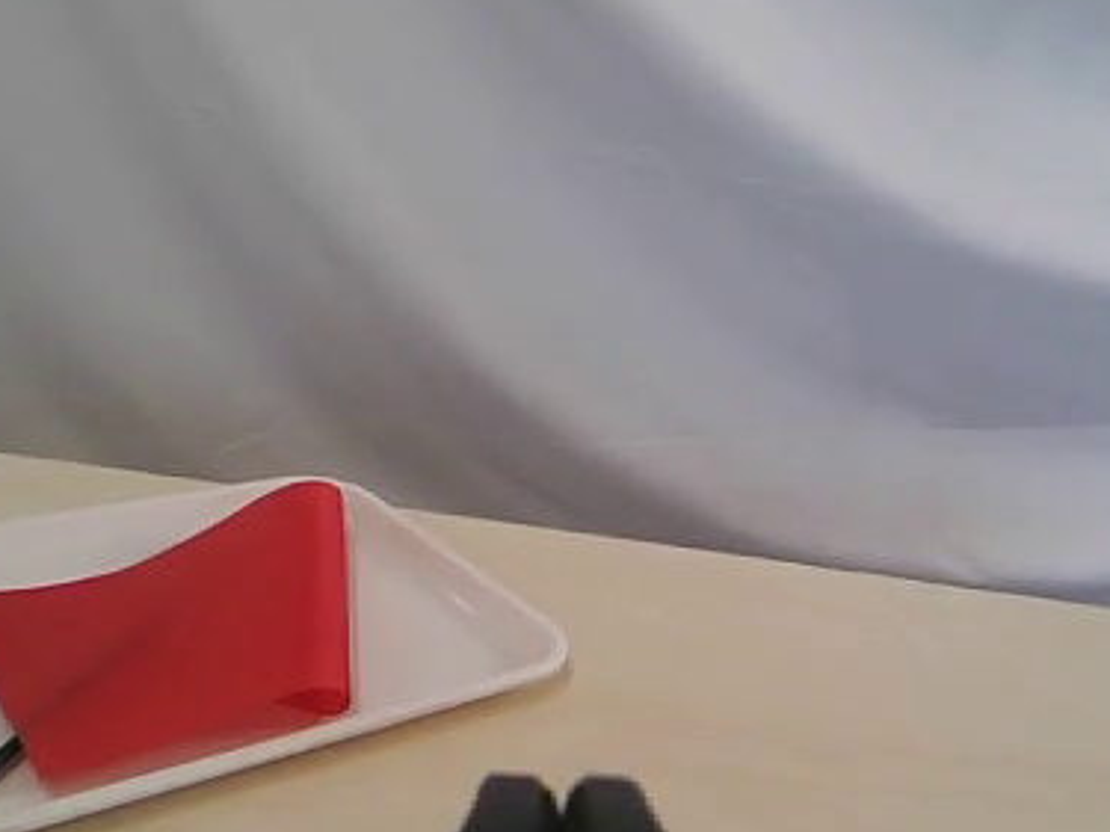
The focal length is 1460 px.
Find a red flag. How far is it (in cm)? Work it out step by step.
Location: (187, 652)
Opposite edges: (0, 704), (348, 588)
Span in the image = √((348 − 0)² + (704 − 588)²) = 367 px
Real span ≈ 13.3 cm
Depth = focal length × real span / span in the image = 1460 × 13.3 / 367 = 52.9 cm
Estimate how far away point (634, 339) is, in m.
1.250
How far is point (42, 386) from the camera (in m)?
1.272
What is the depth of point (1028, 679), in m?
0.641
